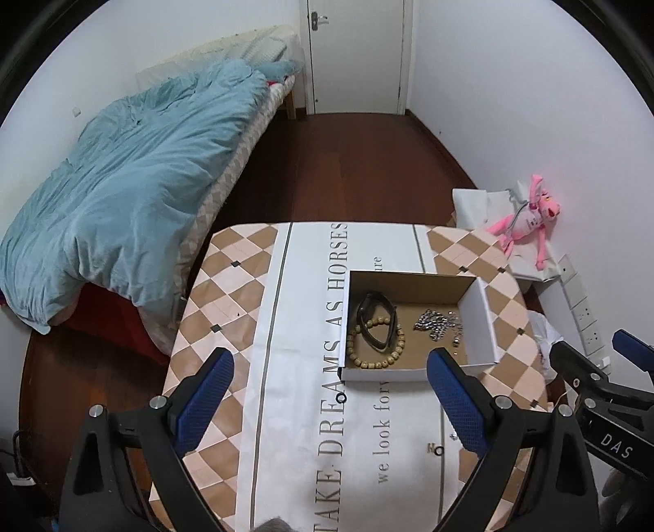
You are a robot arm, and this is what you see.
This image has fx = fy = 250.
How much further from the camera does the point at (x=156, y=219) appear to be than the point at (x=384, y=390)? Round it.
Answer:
6 centimetres
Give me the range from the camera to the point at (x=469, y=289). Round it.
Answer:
30 centimetres
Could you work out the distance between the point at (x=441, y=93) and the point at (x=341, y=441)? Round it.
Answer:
190 centimetres
